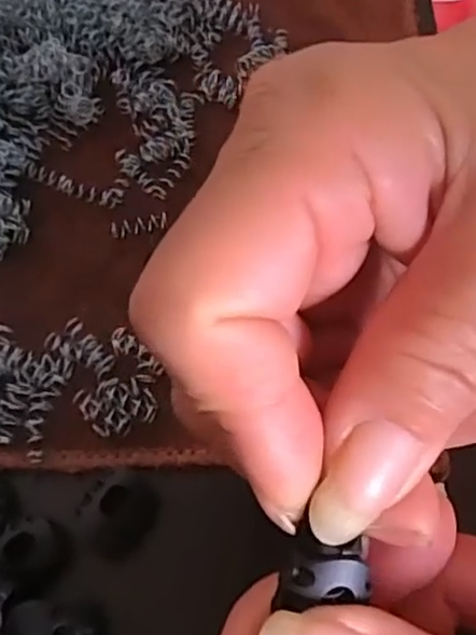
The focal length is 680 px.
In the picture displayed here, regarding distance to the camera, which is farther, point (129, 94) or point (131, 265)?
point (129, 94)

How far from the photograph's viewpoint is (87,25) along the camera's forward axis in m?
0.25

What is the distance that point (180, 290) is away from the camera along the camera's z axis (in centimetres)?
10.2

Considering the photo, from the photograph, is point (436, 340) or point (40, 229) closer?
point (436, 340)

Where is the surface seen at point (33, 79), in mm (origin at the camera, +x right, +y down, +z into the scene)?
(-74, -88, 249)

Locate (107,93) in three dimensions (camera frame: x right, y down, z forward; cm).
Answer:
(-4.8, -8.3, 24.9)

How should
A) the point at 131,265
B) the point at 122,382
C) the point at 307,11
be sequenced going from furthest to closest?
the point at 307,11 > the point at 131,265 > the point at 122,382

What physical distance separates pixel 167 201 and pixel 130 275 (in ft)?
0.10

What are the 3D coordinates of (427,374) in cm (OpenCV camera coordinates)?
(3.1, 0.9, 11.2)

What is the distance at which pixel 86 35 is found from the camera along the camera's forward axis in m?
0.25

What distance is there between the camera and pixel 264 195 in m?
0.10

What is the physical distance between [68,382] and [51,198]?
0.07 m

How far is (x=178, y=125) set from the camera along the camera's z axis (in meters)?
0.24

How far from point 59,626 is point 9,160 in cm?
15.0

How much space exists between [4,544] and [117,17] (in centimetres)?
18.5

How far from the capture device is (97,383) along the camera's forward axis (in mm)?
204

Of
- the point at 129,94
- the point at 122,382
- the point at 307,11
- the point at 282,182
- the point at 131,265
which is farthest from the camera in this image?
the point at 307,11

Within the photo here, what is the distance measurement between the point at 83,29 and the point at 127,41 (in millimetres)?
18

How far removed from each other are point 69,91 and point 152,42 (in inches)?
1.42

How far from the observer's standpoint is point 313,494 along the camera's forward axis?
116mm

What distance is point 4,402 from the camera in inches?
7.98

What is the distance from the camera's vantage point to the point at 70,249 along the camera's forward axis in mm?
230

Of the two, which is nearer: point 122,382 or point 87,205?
point 122,382
